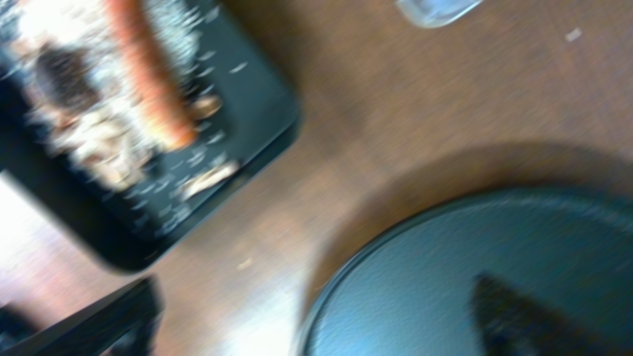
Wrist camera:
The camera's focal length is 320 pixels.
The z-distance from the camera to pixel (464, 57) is 226 mm.
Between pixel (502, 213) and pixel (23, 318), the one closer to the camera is pixel (502, 213).
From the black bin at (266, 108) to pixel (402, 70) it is 103 mm.
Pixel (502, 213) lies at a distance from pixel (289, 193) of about 167 mm.
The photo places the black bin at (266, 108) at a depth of 238 mm.
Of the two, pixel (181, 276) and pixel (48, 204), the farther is pixel (181, 276).
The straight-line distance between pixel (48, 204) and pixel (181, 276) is 113 mm.
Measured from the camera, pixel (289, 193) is 257 mm away.
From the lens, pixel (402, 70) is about 230 mm away.
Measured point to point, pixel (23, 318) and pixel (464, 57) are 442 mm apart.
